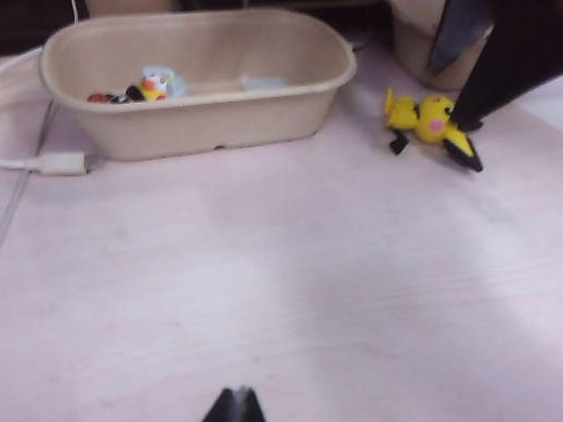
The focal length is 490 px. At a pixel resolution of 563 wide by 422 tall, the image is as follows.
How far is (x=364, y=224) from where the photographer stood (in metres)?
0.27

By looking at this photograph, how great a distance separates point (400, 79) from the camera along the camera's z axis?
1.300 ft

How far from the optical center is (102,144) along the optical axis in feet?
0.93

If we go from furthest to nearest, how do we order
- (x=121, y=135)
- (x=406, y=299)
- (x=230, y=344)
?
(x=121, y=135)
(x=406, y=299)
(x=230, y=344)

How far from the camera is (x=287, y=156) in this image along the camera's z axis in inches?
12.32

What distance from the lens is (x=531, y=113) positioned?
1.214 feet

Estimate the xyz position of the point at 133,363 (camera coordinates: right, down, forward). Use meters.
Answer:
(-0.061, 0.063, 0.206)

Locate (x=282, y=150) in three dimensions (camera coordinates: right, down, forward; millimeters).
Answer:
(0, -39, 317)

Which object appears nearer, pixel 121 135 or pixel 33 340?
pixel 33 340

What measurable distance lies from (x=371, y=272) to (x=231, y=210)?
84 mm

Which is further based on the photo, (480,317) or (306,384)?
(480,317)

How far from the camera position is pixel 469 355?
0.22 meters

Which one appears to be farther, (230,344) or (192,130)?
(192,130)

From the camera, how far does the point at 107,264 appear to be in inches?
9.54

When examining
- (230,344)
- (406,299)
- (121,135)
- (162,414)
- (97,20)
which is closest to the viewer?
(162,414)

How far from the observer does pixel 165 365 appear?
8.10 inches

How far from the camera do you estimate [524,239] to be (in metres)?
0.27

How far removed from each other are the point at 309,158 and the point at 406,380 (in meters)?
0.15

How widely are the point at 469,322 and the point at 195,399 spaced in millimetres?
129

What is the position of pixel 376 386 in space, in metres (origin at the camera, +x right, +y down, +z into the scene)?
(0.039, 0.073, 0.204)

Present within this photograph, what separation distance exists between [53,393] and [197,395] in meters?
0.06

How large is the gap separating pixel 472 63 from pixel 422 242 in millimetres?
172

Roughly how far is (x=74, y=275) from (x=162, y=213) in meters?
0.06
